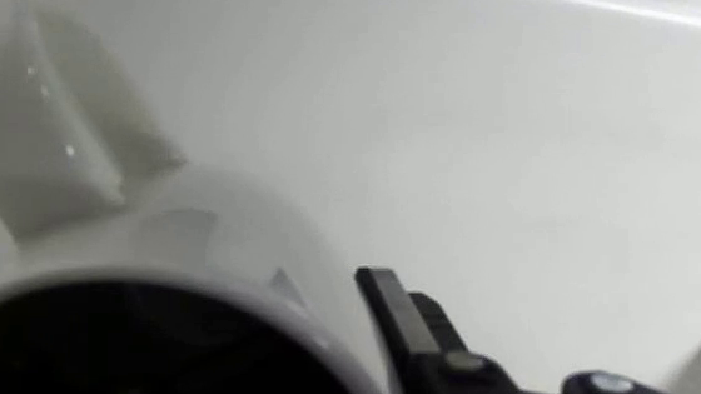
Quick one: depth of pixel column 590, row 78? Round it.
30 cm or so.

Measure how far pixel column 384, row 358 and pixel column 463, row 250 are from each other. Round it.
About 21 cm.

how far away is pixel column 441, row 185 from pixel column 590, row 78
Round it.
I get 6 cm.

